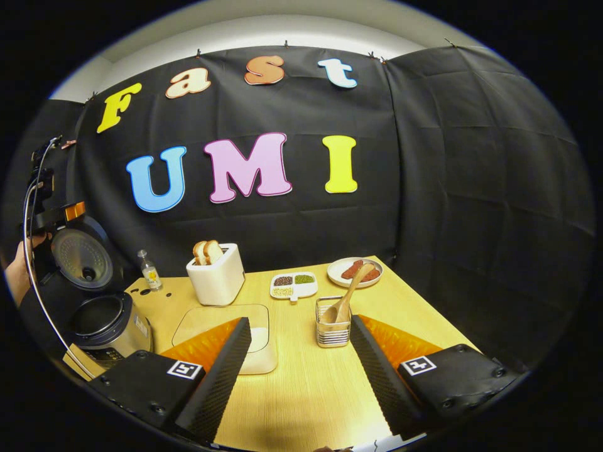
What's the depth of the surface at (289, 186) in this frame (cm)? 85.5
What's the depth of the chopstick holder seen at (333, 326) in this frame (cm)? 35.6
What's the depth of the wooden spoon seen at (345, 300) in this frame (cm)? 38.7
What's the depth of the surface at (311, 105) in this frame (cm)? 80.3
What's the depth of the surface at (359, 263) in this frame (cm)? 73.8
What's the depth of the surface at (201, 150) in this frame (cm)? 73.0
